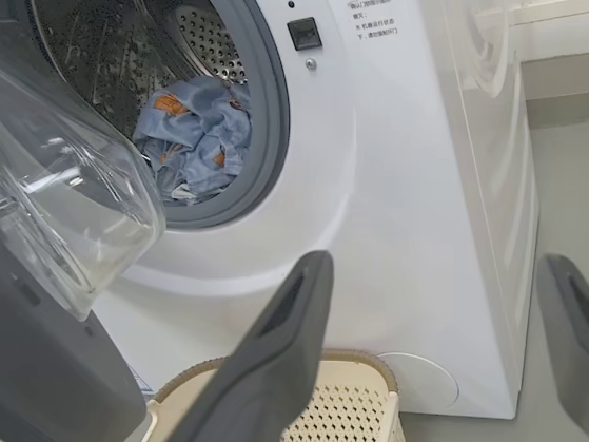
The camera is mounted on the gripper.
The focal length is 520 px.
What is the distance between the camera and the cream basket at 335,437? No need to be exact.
58 cm
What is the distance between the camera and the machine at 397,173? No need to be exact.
38 cm
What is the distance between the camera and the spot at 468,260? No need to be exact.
40 cm
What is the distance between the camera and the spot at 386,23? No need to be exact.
32 cm
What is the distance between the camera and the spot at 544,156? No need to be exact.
90 cm
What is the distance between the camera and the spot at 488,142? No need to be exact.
44 cm
